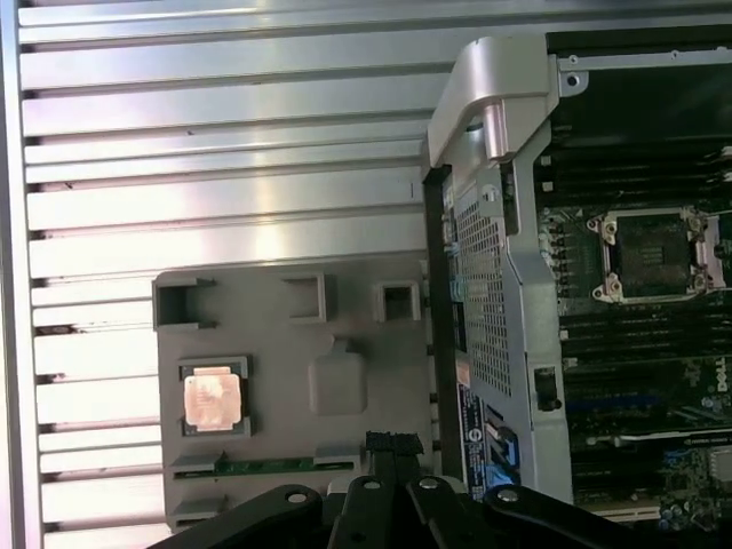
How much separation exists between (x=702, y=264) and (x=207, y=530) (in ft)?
1.337

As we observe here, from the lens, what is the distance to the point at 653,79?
0.766 feet

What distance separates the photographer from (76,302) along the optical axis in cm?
37.2

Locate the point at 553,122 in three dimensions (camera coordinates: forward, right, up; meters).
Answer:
(0.310, 0.129, 0.109)

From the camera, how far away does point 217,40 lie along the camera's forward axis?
1.249 feet

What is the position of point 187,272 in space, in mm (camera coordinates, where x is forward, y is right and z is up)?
(361, -143, 6)

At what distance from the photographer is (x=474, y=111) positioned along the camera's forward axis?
0.743 feet

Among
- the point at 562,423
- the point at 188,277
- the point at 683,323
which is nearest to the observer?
the point at 562,423

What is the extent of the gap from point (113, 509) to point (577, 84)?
17.42 inches

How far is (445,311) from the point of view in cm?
35.9

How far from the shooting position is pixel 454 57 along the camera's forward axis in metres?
0.384

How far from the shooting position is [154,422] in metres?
0.368

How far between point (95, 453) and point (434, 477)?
0.356m

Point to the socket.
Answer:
(652, 253)

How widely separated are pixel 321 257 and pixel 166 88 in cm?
19.5

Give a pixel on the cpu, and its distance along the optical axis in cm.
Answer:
(214, 400), 34.8 cm

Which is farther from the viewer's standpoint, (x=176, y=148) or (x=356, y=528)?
(x=176, y=148)

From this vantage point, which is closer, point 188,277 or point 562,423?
point 562,423

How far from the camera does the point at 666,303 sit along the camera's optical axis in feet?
1.184
